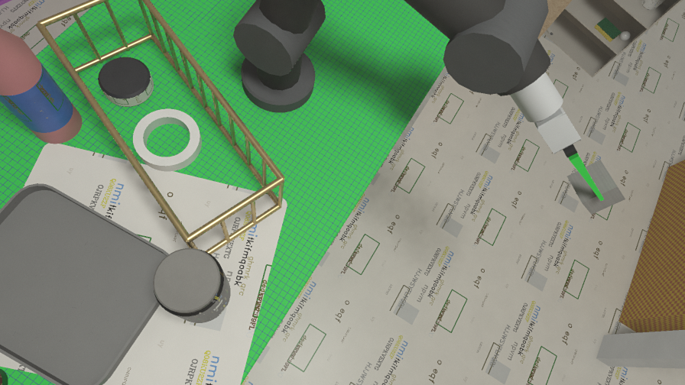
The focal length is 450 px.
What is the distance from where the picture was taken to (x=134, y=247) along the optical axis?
71.3 centimetres

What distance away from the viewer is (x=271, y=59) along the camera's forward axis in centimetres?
70.2

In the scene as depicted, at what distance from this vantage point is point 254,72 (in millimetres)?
819

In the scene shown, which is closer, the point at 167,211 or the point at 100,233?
the point at 167,211

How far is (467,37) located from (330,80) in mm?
377

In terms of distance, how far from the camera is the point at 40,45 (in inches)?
65.78

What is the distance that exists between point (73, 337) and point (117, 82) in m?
0.42

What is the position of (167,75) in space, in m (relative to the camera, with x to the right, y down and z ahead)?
(-0.324, -0.217, 0.829)

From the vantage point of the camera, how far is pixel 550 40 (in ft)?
6.84

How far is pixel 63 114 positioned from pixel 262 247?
1.236 ft

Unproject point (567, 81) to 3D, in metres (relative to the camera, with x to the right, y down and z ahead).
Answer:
(1.013, -0.501, 2.017)

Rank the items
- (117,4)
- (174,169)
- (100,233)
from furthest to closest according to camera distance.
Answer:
1. (117,4)
2. (174,169)
3. (100,233)

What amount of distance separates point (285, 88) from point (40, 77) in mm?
371

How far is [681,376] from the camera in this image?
162.7 centimetres

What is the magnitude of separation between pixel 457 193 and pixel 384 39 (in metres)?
0.93

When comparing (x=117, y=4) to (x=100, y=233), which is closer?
(x=100, y=233)

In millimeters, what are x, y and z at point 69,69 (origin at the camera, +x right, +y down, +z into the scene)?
(-400, -180, 657)

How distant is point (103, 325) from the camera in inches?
26.29

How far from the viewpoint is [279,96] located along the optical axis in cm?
81.1

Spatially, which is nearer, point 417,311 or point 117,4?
point 117,4

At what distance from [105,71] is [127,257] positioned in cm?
32.7

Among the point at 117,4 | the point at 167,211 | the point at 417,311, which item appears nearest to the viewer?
the point at 167,211

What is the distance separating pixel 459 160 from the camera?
178.9 cm
